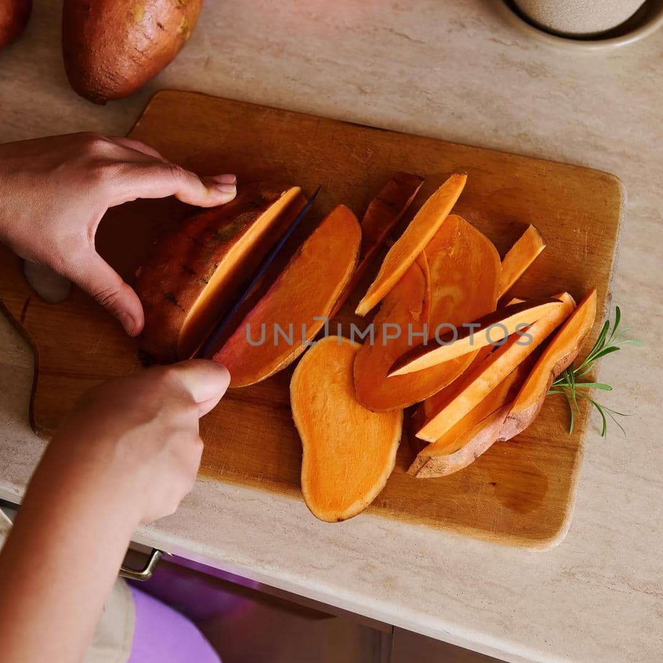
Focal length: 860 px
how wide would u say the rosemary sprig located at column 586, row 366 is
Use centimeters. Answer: 4.7 centimeters wide.
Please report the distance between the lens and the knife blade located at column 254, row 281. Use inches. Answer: 20.3 inches.
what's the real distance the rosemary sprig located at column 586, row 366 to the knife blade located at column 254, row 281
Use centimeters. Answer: Around 20.4 centimeters, point to point.
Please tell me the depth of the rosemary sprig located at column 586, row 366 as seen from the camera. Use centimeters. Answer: Maybe 51.6 centimeters.
